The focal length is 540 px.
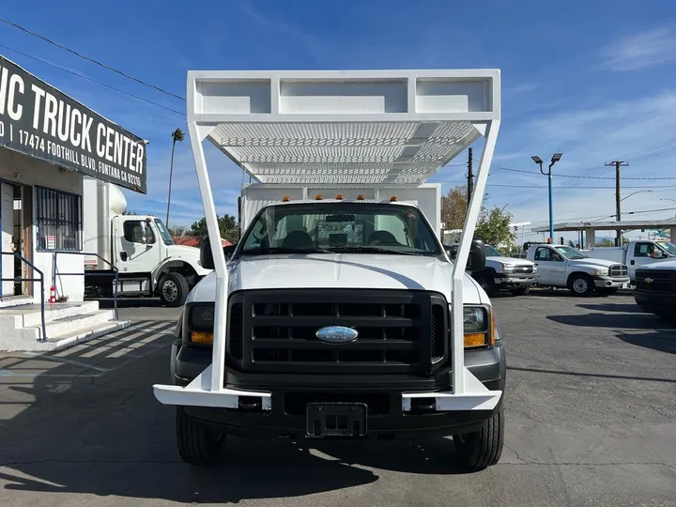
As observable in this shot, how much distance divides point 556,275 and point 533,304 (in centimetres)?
370

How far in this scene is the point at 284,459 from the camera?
3994 millimetres

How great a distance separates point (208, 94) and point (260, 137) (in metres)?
1.30

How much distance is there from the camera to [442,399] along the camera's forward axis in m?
3.04

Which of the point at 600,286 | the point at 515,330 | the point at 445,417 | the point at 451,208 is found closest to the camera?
the point at 445,417

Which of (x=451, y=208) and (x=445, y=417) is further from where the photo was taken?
(x=451, y=208)

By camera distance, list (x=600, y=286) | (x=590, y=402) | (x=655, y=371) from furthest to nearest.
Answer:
(x=600, y=286), (x=655, y=371), (x=590, y=402)

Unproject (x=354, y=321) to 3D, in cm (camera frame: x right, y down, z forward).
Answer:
(9, 39, 314)

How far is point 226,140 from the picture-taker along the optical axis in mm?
4848

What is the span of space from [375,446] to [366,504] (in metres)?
0.96

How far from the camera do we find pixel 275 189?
7.32m

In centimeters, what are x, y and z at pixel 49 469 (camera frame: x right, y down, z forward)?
(-203, 152, 382)

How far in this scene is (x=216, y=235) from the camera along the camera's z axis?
3416 mm

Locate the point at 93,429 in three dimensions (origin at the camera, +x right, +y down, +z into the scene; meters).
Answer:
(-2.10, 1.51, 4.67)

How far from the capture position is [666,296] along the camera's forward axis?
10438 millimetres

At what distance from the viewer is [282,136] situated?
185 inches

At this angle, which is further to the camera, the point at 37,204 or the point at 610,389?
the point at 37,204

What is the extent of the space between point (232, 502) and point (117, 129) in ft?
33.2

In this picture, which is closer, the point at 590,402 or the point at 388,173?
the point at 590,402

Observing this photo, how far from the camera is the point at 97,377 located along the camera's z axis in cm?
645

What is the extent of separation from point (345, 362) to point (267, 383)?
464mm

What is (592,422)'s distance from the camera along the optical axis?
484cm

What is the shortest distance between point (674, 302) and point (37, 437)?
10.7 m
